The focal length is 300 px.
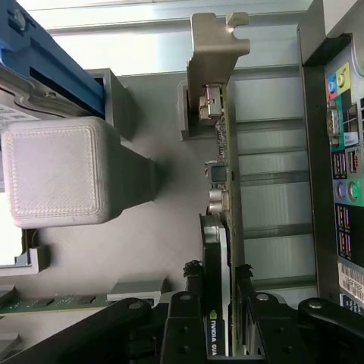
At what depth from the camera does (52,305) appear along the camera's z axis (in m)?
0.206

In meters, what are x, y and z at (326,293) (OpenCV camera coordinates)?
(0.101, 0.079, 0.200)

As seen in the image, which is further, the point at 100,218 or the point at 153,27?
the point at 153,27

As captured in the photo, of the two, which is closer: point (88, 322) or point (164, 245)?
point (88, 322)

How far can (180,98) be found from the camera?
0.187 m

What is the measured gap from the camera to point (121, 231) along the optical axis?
0.220 metres

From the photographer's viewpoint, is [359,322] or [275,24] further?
[275,24]

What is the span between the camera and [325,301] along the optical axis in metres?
0.100

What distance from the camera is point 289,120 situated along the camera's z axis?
0.218m

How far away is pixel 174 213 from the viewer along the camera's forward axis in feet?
0.717

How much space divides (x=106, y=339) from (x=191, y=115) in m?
0.154

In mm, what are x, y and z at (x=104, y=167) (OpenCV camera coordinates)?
(-20, -4, 80)

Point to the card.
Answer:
[220,190]

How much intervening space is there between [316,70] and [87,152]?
7.18 inches

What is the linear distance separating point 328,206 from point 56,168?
180 millimetres

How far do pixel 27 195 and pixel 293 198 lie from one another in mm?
185

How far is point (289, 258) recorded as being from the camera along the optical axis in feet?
0.713

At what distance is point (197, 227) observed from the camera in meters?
0.218
